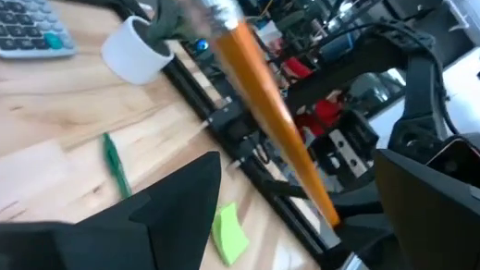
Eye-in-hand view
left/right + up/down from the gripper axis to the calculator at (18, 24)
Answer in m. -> Move the gripper 0.322 m to the left and 0.031 m up.
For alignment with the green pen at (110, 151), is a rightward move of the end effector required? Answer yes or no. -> No
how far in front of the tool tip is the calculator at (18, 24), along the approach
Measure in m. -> That'd be 0.284 m.
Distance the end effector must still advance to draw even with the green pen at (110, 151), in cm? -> 24.3 cm more.
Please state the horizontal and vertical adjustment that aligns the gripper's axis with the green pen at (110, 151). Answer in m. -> The sideways and vertical offset from the gripper's axis to the green pen at (110, 151) is 0.212 m to the left and 0.122 m down.
